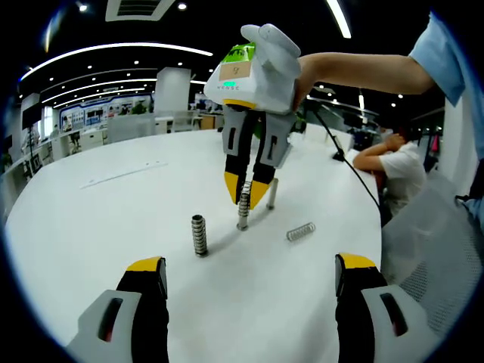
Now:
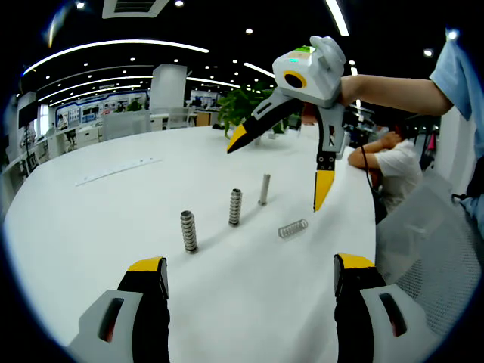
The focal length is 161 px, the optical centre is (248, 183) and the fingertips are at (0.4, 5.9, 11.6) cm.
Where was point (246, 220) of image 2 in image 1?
[254, 224]
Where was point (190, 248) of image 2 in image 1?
[200, 251]
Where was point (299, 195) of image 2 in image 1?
[307, 198]
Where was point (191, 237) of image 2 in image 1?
[202, 241]
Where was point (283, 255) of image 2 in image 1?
[290, 258]
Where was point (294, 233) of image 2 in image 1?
[302, 236]
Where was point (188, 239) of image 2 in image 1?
[199, 243]
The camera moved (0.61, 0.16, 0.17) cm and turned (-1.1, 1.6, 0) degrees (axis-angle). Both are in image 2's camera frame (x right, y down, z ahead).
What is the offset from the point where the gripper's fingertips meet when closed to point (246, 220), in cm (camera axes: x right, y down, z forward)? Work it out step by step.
In image 1: (254, 224)
Lens distortion: small
Corrected for the turn = (254, 224) rotated by (1.1, -1.6, 0) degrees = (249, 221)
Disparity in x = 249 − 246 = 3 px, too small to triangulate
Depth by eye ≈ 25.4 cm
Right of the camera = (x − centre x) × depth / focal length = (246 − 248) × 25.4 / 161 = -0.3 cm
Down from the camera = (y − centre y) × depth / focal length = (220 − 183) × 25.4 / 161 = 5.8 cm
Offset = (right, down, depth) − fingertips = (-0.3, 5.8, 25.4) − (0.4, 5.9, 11.6) = (-0.7, -0.1, 13.8) cm
Is that point where the fingertips would close? no
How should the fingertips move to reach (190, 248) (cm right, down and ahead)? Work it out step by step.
In image 1: (200, 251)
Lens distortion: small
Corrected for the turn = (200, 251) rotated by (1.1, -1.6, 0) degrees = (195, 248)
Disparity in x = 195 − 190 = 5 px, too small to triangulate
Depth by eye ≈ 17.5 cm
Right of the camera ≈ -7.1 cm
Down from the camera ≈ 7.9 cm
Offset = (right, down, depth) − fingertips = (-7.1, 7.9, 17.5) − (0.4, 5.9, 11.6) = (-7.5, 2.0, 5.9) cm
Is that point where the fingertips would close? no
